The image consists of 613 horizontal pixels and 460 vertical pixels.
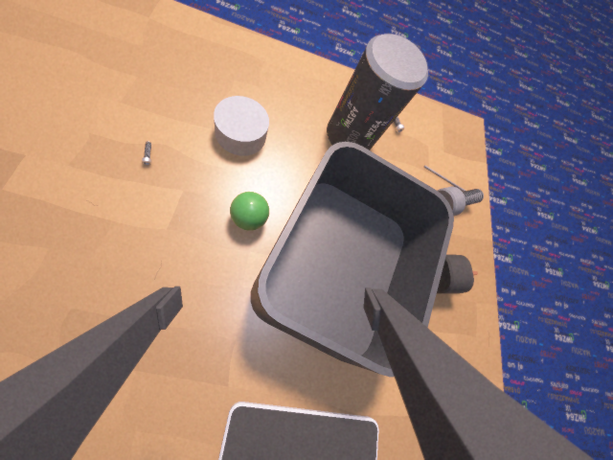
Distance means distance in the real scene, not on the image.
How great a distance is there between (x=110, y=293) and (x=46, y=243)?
0.072 meters

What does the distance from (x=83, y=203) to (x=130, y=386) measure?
6.76 inches

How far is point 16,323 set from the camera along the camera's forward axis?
0.225m

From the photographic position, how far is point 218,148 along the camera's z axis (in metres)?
0.319

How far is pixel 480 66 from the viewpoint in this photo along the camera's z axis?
6.907 feet

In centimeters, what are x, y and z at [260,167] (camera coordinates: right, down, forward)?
(-5.4, -7.3, 32.5)

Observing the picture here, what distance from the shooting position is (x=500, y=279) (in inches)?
60.37

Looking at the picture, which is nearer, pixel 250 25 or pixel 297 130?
pixel 297 130

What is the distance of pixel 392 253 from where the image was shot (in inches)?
13.07

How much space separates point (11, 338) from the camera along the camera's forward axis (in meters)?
0.221

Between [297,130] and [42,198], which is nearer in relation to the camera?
[42,198]

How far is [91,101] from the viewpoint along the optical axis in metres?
0.297

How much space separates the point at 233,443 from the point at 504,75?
9.334 feet

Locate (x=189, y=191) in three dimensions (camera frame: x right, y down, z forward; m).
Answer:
(-0.124, -0.041, 0.295)

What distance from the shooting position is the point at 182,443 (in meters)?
0.229

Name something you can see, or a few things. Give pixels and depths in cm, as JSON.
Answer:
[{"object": "bin", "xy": [352, 252], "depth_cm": 31.9}, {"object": "bolt", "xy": [147, 154], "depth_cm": 28.8}, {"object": "phone", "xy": [296, 434], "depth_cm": 24.4}, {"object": "charger", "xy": [456, 275], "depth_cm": 29.8}, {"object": "cap", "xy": [240, 126], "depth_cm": 30.3}, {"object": "can", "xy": [377, 90], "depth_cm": 26.3}]

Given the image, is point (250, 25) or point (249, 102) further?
point (250, 25)
